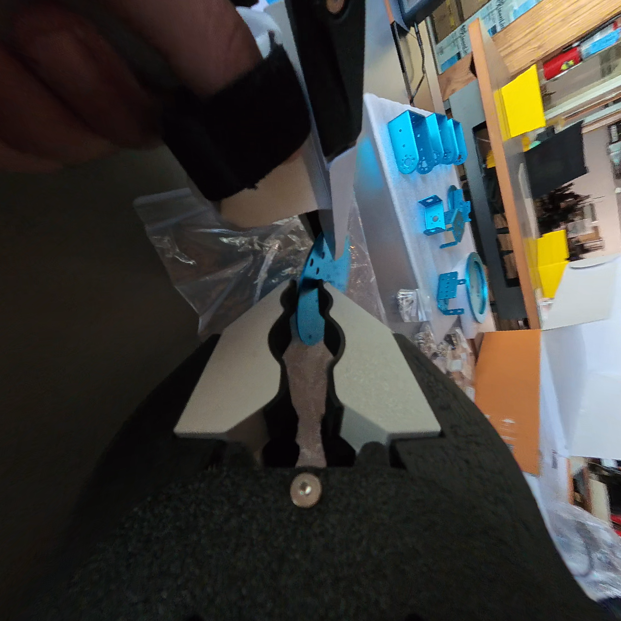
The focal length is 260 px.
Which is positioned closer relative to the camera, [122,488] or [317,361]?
[122,488]

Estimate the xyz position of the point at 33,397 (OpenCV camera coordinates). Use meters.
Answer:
(-0.104, 0.033, 0.098)

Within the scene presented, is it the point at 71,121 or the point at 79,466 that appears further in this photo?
the point at 79,466

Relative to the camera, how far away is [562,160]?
5.323ft

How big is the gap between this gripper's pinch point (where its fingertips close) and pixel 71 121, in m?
0.110

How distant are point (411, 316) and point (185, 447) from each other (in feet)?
0.950

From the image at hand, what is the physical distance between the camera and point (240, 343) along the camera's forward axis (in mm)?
91

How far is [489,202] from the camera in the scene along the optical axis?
1.057m

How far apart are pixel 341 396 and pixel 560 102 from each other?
6389 mm

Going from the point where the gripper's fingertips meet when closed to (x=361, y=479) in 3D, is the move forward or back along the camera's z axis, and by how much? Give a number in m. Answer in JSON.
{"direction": "back", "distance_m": 0.101}

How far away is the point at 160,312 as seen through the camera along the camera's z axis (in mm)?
130

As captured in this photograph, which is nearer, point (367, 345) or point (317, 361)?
point (367, 345)

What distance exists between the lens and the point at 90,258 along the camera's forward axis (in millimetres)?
113

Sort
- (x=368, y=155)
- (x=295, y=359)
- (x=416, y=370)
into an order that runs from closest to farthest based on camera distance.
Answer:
1. (x=416, y=370)
2. (x=295, y=359)
3. (x=368, y=155)

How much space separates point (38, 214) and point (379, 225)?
0.865 feet

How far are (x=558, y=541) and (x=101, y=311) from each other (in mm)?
618

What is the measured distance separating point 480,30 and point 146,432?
134.6 centimetres

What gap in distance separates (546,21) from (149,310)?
269.6 centimetres

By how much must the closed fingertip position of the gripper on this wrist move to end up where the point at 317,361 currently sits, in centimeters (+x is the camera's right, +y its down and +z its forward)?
(0.6, 5.4, 4.6)

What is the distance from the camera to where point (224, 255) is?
15.6cm

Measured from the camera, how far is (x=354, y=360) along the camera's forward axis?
8.4 centimetres

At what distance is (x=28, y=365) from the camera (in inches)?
3.85

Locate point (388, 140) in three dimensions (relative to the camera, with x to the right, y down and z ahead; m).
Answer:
(0.093, -0.203, 0.311)

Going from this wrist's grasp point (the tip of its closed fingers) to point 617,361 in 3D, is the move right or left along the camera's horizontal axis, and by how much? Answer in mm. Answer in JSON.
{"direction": "right", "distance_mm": 774}

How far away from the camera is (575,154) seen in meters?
1.604

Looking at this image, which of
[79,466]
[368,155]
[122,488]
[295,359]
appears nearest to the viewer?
[122,488]

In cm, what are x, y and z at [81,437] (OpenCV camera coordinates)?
(-9.3, 5.1, 10.5)
